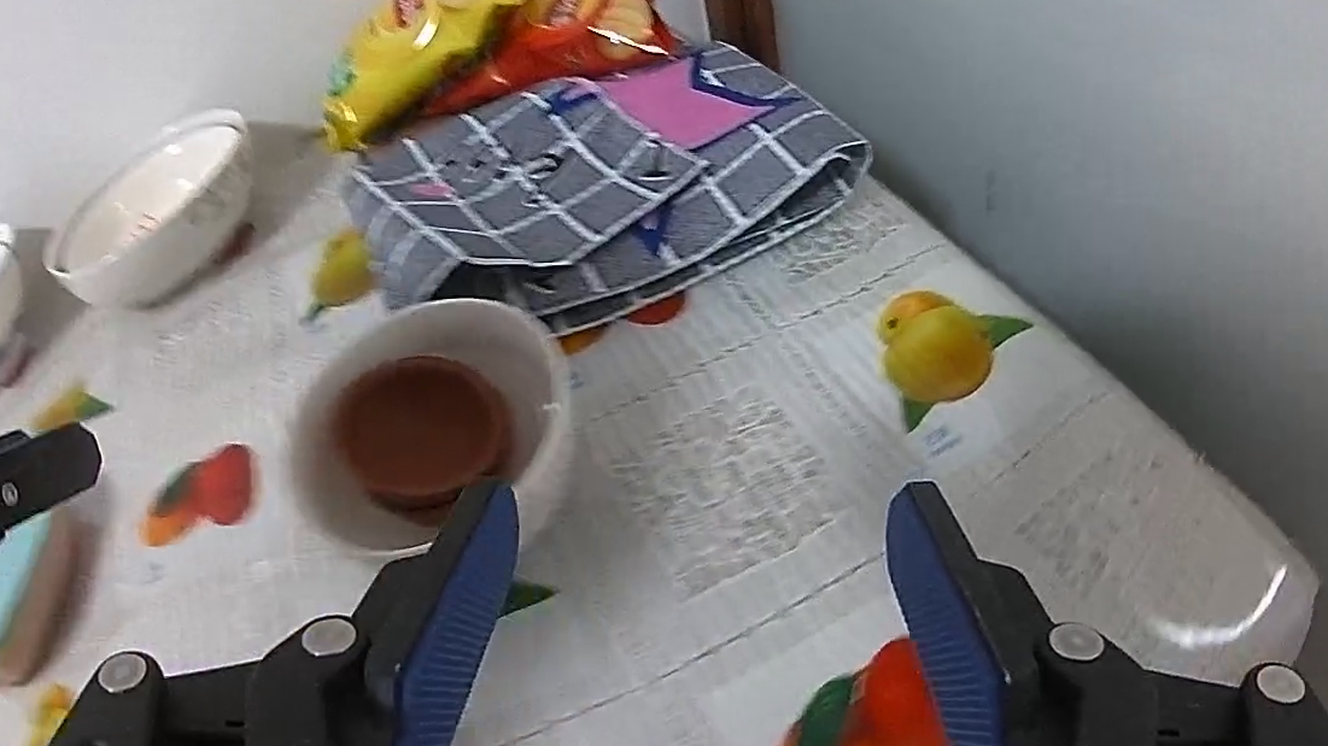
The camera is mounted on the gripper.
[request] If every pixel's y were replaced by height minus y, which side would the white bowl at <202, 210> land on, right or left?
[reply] left
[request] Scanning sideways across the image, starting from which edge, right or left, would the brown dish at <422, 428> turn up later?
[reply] right
